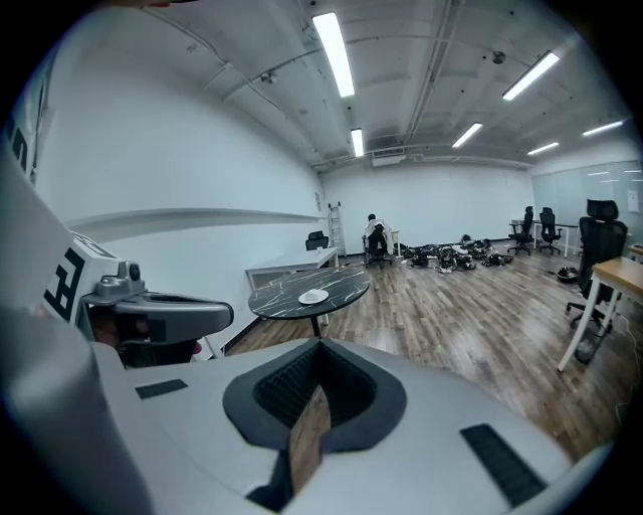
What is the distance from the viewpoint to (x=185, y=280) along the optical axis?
107.1cm

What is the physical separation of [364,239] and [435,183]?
3158 mm

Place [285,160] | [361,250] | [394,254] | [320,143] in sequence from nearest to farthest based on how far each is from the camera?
[285,160]
[320,143]
[394,254]
[361,250]

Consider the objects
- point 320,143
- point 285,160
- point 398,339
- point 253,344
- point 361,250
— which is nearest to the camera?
point 398,339

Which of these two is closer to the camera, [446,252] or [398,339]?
[398,339]

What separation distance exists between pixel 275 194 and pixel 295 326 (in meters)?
2.045

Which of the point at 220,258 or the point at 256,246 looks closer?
the point at 220,258

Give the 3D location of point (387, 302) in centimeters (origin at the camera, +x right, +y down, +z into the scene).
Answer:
(87.9, 53.9, 187.3)

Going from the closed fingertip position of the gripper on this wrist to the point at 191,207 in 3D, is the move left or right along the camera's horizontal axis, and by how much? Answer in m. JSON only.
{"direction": "left", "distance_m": 1.125}

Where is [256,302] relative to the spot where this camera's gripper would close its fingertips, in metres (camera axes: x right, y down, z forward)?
(-0.364, 0.184, 0.721)

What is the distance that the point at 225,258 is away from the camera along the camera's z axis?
1.523 meters

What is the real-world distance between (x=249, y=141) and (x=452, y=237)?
565.8cm

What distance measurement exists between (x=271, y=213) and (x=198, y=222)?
3.922 ft

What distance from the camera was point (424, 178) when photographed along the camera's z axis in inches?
150.36

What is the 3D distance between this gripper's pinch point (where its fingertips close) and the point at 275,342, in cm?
165.0

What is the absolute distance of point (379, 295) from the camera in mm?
2096

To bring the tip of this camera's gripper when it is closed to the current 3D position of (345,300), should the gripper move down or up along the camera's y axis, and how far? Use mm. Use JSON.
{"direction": "down", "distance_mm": 128}

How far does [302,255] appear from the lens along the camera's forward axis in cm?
202.9

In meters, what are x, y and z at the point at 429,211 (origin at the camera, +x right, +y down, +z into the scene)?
(3.344, -1.528, 3.961)

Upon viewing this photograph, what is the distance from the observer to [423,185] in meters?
3.872

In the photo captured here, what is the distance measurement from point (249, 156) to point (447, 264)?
3.915m

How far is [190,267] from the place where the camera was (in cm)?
113.2

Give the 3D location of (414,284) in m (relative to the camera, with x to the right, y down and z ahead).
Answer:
(1.507, 0.365, 2.202)

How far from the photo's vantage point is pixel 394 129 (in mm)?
2872

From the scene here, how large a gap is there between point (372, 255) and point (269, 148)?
10.622 ft

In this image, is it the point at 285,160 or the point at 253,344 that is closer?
the point at 253,344

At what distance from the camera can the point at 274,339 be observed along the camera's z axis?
1512 millimetres
